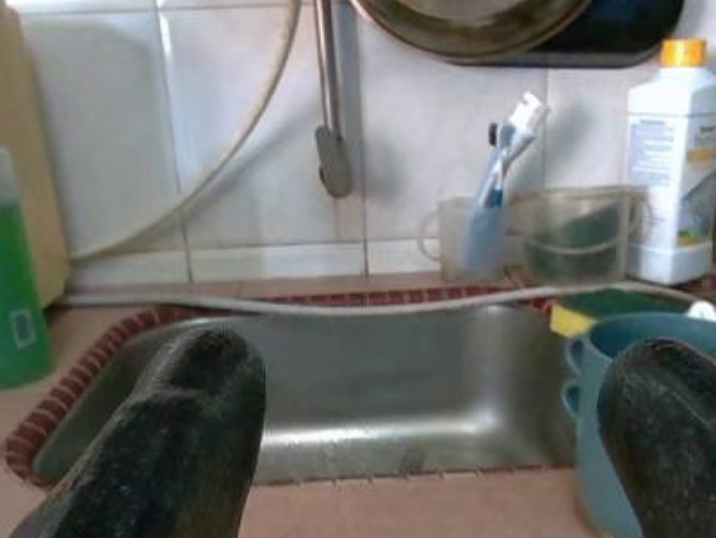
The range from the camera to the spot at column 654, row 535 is 8.6 cm.
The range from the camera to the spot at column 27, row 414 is 49.4 cm.
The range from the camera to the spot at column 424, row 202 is 76.5 cm.
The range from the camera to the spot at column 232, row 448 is 8.7 cm.
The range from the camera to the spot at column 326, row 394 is 72.1 cm.
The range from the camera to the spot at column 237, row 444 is 9.1 cm.
